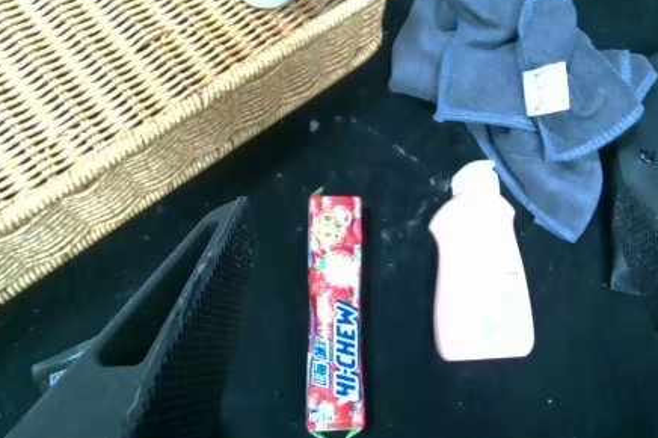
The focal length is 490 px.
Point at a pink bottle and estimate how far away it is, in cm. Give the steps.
Pixel: (483, 308)
Edges: (473, 162), (486, 358)
Apparent size = √((486 - 473)² + (358 - 162)²) = 196 px
Real size ≈ 11.4 cm
Distance from the camera = focal length · real size / apparent size = 490 · 11.4 / 196 = 28.5 cm
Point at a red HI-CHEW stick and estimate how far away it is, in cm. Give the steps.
Pixel: (335, 231)
Edges: (335, 197), (335, 431)
Apparent size = 431 - 197 = 234 px
Real size ≈ 12.5 cm
Distance from the camera = focal length · real size / apparent size = 490 · 12.5 / 234 = 26.2 cm
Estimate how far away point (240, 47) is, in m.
0.305
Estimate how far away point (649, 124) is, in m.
0.311
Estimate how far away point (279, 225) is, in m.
0.286
